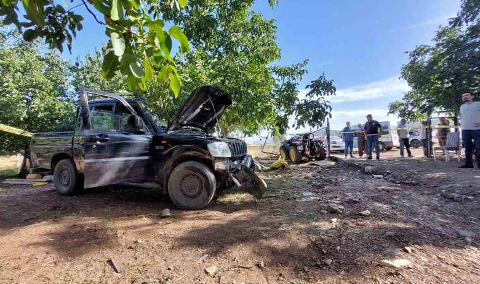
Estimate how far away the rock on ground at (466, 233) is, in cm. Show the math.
Opposite edges: (457, 232), (475, 235)
True span ~ 19.8 cm
Span in pixels = sqrt((475 - 457)**2 + (235 - 232)**2) = 18 px
Focal length ~ 240 px
Distance from the camera = focal length * true span / span in pixels = 240 * 19.8 / 18 = 264.0 cm
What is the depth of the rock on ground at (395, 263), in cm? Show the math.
Opposite edges: (378, 263), (411, 263)
True span ~ 28.5 cm
Span in pixels = 411 - 378 = 33 px
Distance from the camera = focal length * true span / span in pixels = 240 * 28.5 / 33 = 207.3 cm
